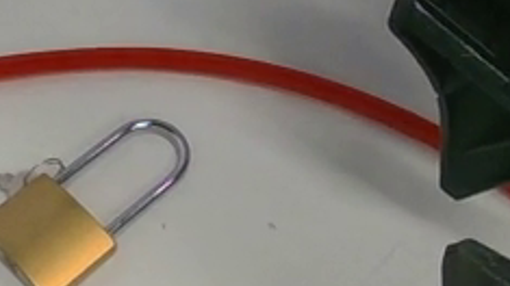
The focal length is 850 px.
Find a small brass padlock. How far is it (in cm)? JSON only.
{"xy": [51, 241], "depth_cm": 41.5}
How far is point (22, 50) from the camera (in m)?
0.501
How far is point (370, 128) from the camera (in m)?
0.458
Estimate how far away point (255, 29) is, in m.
0.500
